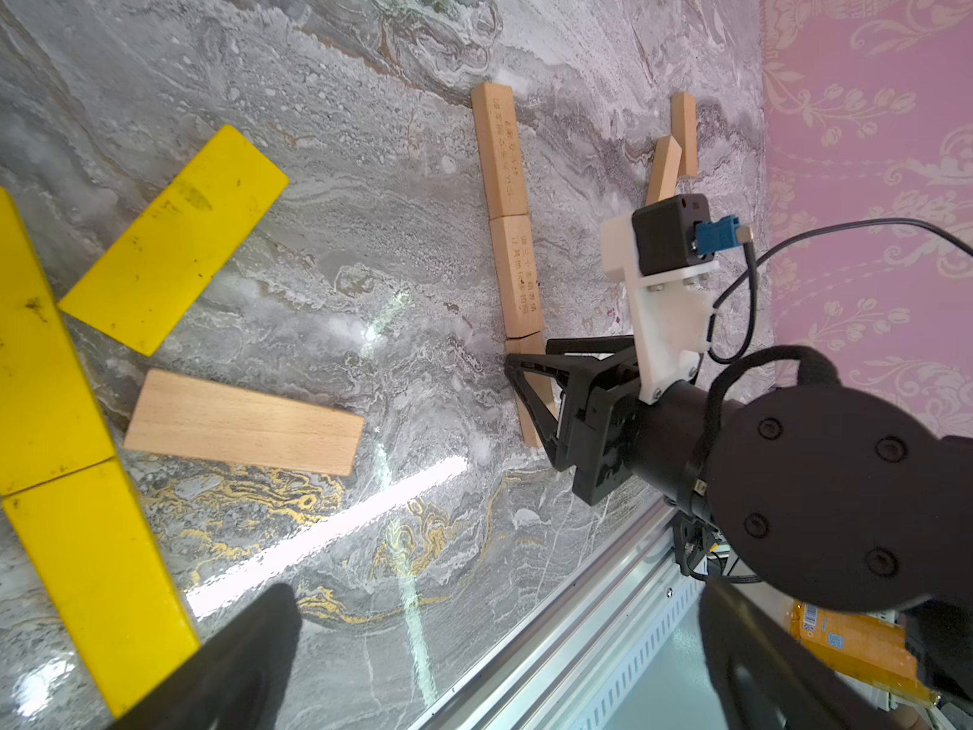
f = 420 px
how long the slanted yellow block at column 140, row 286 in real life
89 mm.
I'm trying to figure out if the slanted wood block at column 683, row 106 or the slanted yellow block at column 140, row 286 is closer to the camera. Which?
The slanted yellow block.
